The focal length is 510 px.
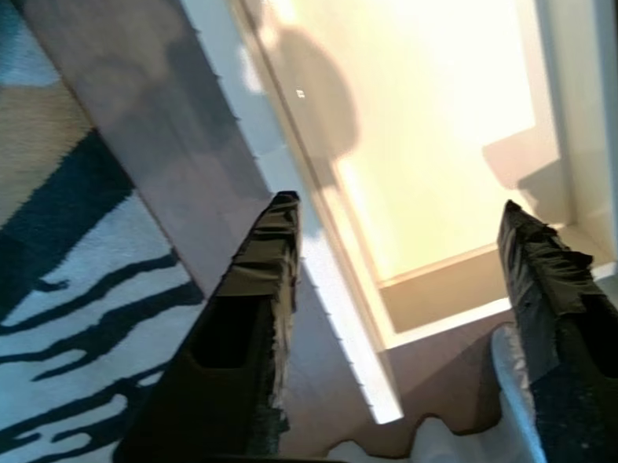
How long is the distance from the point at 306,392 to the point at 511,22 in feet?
2.30

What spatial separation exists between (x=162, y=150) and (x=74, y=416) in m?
0.46

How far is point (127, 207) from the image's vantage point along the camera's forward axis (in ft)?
2.24

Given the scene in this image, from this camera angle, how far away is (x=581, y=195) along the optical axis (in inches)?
15.13

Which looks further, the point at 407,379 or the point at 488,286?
the point at 407,379

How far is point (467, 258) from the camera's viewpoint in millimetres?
419

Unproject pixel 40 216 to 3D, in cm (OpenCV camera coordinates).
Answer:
(-34.3, -1.8, 67.7)

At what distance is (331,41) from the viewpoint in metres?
0.35

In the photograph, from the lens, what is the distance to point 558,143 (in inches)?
14.99

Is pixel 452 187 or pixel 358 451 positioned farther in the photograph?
pixel 358 451

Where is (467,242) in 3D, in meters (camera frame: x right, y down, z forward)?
(0.136, 0.009, 0.423)

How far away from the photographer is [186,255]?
2.360ft

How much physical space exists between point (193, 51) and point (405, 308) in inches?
16.65

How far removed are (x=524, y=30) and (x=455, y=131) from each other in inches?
3.29

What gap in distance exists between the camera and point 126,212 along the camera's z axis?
0.69 metres

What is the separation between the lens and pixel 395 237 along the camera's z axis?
0.42 metres

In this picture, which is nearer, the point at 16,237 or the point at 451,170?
the point at 451,170
